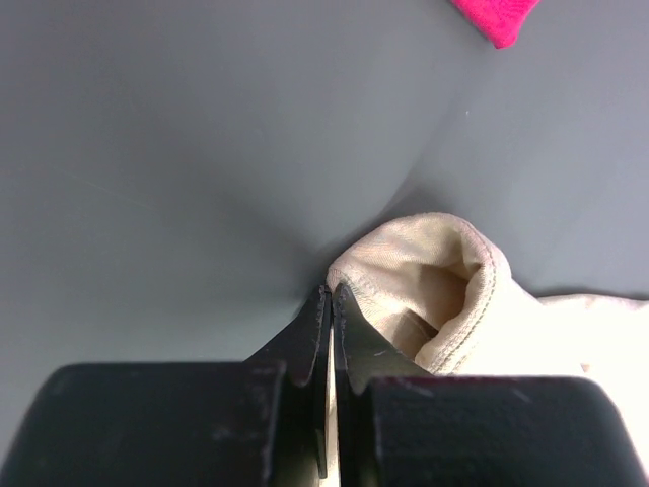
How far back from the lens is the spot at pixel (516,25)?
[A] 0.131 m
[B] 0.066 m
[A]

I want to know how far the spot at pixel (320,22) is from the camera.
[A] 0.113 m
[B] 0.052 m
[A]

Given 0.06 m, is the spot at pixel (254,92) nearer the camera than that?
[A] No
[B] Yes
[A]

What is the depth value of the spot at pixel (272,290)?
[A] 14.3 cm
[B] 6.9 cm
[A]

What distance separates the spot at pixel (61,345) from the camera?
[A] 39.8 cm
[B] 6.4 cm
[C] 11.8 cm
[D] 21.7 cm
[C]

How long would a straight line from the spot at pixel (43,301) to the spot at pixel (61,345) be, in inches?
0.6 in

